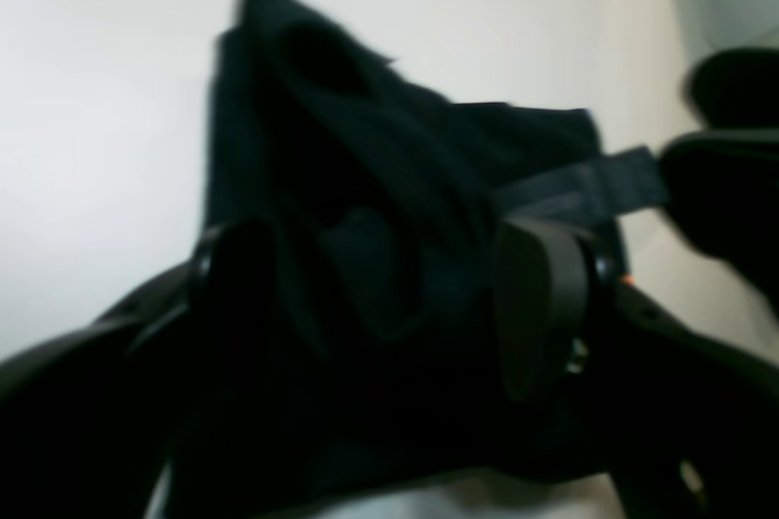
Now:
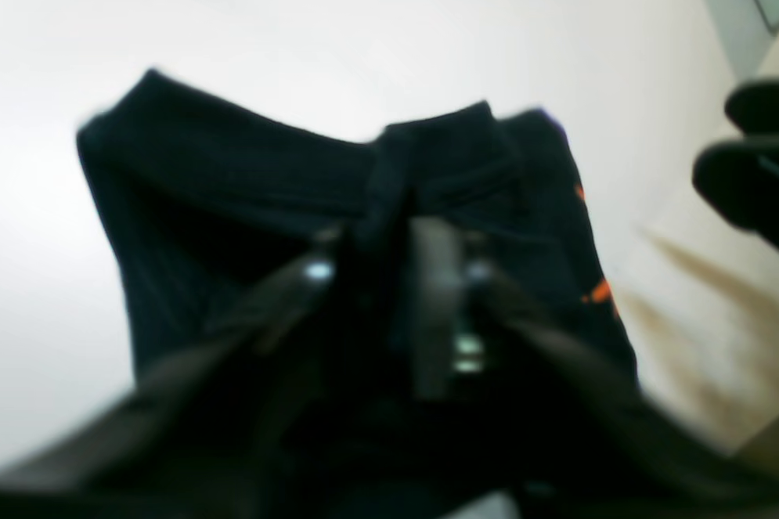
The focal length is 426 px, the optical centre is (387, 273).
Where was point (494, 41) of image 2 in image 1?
[509, 55]
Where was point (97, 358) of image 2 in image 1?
[64, 222]
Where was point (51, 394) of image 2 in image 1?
[3, 245]
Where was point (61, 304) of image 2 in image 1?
[40, 159]
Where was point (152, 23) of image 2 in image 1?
out of view
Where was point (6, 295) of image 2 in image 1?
out of view
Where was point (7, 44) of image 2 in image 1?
out of view
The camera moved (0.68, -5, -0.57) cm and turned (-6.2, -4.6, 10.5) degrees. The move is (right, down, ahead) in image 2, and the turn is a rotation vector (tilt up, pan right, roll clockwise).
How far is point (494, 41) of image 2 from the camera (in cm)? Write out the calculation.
In image 1: (509, 55)
Lens distortion: small
Corrected for the turn = (509, 55) rotated by (6.2, 4.6, -10.5) degrees = (506, -37)
Parallax in y = -37 - 41 = -78 px
Pixels from centre = -37 - 273 = -310 px
Depth = (focal length · move down - pixels from centre · move ahead) / parallax = (426 · (-5) - (-310) · (-0.57)) / (-78) = (-2130 - 176.7) / (-78) = -2306.7 / (-78) = 29.6 cm
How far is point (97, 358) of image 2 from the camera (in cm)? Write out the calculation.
In image 1: (64, 222)
Lens distortion: small
Corrected for the turn = (64, 222) rotated by (6.2, 4.6, -10.5) degrees = (104, 233)
Parallax in y = 233 - 358 = -125 px
Pixels from centre = 233 - 273 = -40 px
Depth = (focal length · move down - pixels from centre · move ahead) / parallax = (426 · (-5) - (-40) · (-0.57)) / (-125) = (-2130 - 22.8) / (-125) = -2152.8 / (-125) = 17.2 cm
